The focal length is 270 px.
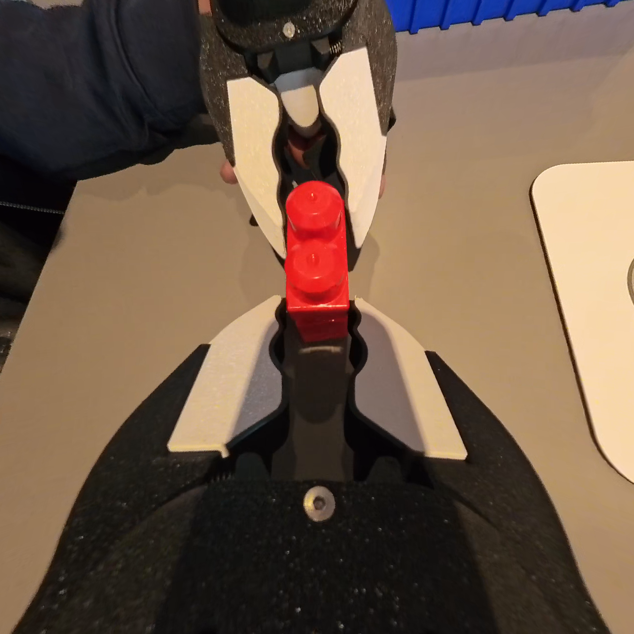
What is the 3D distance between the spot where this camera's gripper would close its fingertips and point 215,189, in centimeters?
17.4

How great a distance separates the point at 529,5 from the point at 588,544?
18.00 inches

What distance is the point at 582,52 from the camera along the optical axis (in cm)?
25.2

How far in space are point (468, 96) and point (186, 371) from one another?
332 mm

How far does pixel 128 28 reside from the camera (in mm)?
194

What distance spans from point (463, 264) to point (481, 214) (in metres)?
0.048

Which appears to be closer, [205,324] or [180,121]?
[205,324]

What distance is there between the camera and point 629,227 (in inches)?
7.49

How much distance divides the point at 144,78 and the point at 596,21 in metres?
0.428

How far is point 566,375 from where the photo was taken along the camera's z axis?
167 mm

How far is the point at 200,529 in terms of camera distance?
0.151 feet

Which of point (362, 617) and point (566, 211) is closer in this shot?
point (362, 617)

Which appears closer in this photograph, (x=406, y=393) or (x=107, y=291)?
(x=406, y=393)

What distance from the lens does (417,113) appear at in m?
0.248

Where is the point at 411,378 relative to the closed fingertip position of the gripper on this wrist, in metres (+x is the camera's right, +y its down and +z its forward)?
(0.029, 0.027, -0.061)

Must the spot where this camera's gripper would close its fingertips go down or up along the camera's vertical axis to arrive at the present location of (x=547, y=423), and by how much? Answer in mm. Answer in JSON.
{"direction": "down", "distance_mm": 72}

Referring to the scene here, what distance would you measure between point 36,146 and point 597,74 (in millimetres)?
510

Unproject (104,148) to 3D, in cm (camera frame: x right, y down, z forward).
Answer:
(-19.8, -15.7, 24.8)

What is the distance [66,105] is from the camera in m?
0.221

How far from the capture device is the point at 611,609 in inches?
5.21

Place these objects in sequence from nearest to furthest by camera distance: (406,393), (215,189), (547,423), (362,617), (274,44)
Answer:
(362,617), (406,393), (274,44), (547,423), (215,189)

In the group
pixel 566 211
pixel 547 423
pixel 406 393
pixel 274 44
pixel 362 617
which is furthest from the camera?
pixel 566 211

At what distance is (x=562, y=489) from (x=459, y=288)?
0.427 feet

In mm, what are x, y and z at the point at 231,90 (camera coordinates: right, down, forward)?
(-44, -117, 137)

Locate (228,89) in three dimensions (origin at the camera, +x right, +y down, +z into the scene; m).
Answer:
(-0.045, -0.117, 0.138)

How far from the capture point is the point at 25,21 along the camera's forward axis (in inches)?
8.05

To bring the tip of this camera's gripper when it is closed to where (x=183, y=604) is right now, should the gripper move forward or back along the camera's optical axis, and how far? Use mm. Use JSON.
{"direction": "back", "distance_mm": 106}
